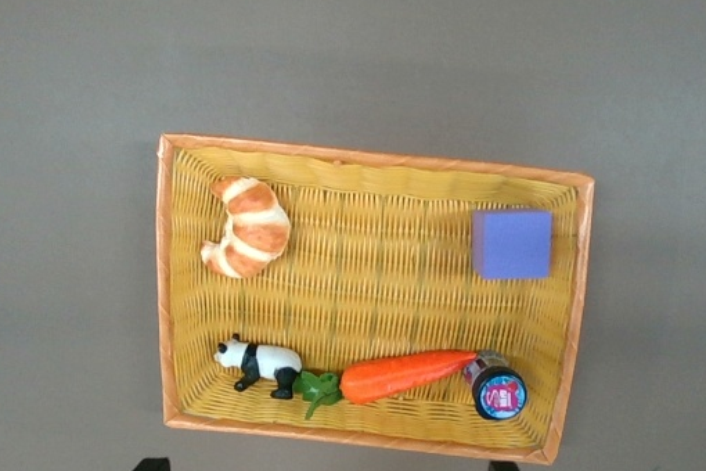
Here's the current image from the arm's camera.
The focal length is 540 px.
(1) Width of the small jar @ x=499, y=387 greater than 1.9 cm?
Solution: yes
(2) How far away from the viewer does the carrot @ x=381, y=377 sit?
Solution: 54.9 cm
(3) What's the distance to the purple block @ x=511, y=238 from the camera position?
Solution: 48.4 cm
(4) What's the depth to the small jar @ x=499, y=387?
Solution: 49.1 cm
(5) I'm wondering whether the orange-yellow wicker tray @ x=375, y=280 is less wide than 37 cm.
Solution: yes
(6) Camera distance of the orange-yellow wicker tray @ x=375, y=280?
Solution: 55.9 cm
